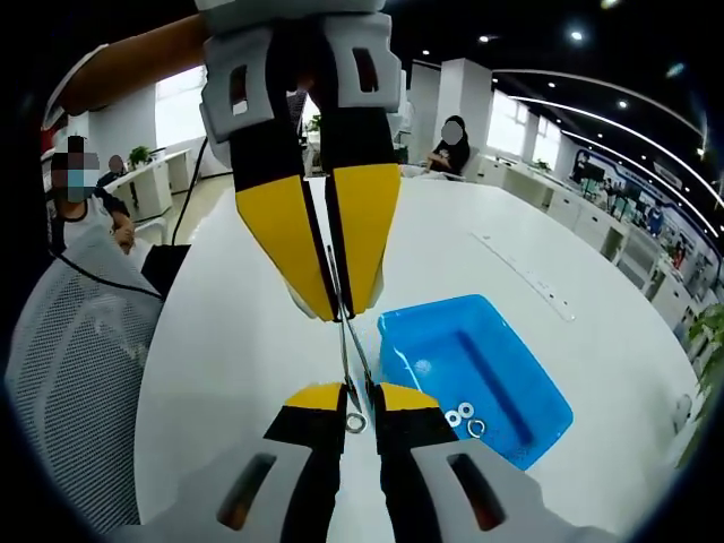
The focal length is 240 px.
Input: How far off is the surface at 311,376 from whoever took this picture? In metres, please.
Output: 0.203
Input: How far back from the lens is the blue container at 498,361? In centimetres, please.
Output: 20.3
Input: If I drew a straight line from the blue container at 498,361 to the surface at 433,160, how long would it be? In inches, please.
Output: 93.9
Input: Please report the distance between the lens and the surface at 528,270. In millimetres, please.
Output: 383
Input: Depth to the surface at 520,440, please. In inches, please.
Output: 5.7
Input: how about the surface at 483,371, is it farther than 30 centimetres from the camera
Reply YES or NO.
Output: NO.
